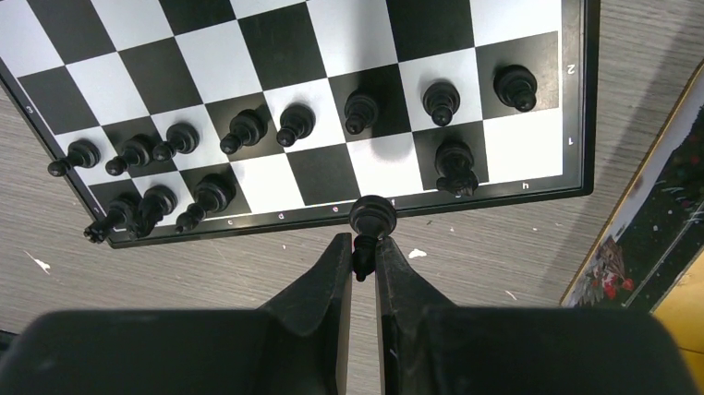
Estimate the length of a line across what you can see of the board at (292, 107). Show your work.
Physical span ≈ 28.1 cm
Edges: (18, 107), (594, 107)
Apparent span = 594 − 18 = 576 px
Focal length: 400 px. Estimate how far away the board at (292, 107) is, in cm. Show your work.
Depth = focal length × physical span / apparent span = 400 × 28.1 / 576 = 19.5 cm
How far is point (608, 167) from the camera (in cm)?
19.5
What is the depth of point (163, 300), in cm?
29.7
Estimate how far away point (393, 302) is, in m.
0.082
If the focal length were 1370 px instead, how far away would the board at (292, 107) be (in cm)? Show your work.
Depth = focal length × physical span / apparent span = 1370 × 28.1 / 576 = 66.8 cm
